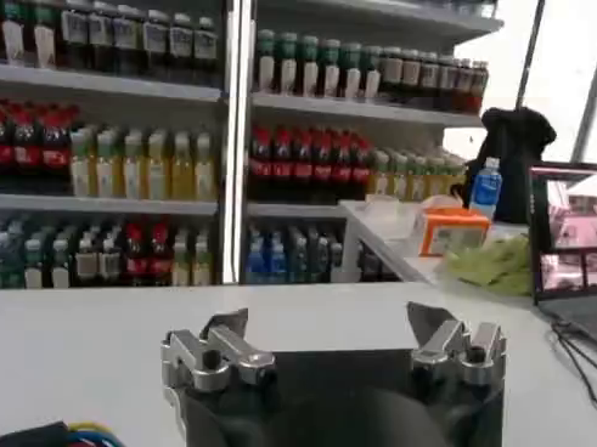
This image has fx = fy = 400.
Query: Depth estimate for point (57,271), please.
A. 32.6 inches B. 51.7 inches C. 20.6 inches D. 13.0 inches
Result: B. 51.7 inches
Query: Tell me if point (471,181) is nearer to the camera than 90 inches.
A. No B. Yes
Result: B. Yes
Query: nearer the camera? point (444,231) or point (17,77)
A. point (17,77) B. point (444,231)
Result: B. point (444,231)
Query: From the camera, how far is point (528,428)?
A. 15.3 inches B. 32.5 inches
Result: A. 15.3 inches
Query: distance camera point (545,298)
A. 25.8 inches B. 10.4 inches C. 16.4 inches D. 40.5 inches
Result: A. 25.8 inches
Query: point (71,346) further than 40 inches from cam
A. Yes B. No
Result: B. No
